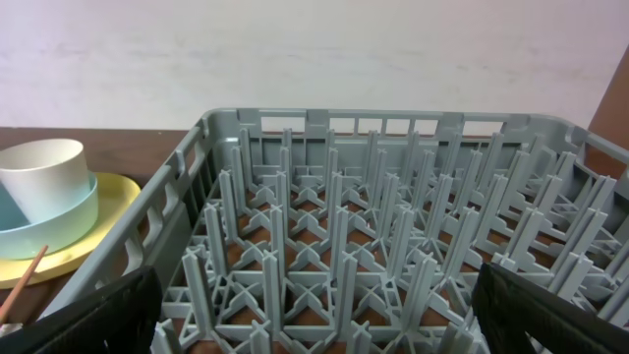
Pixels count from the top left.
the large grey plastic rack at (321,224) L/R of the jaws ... Right.
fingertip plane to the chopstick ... 129 mm.
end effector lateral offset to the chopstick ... Left by 240 mm.
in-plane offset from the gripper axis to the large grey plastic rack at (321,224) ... Right by 10 mm, then down by 134 mm.
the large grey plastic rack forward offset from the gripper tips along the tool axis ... 242 mm.
